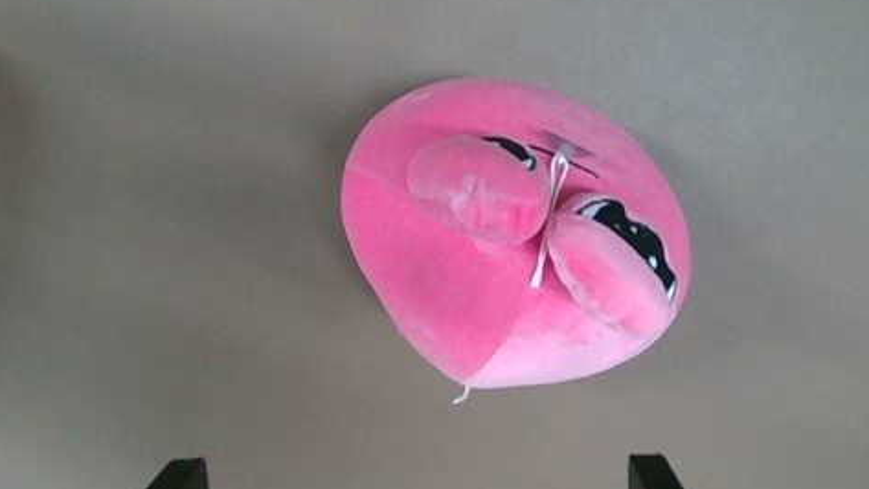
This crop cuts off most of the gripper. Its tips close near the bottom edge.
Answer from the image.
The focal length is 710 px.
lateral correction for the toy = right
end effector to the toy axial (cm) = 9.3
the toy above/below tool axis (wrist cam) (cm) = 4.1 up
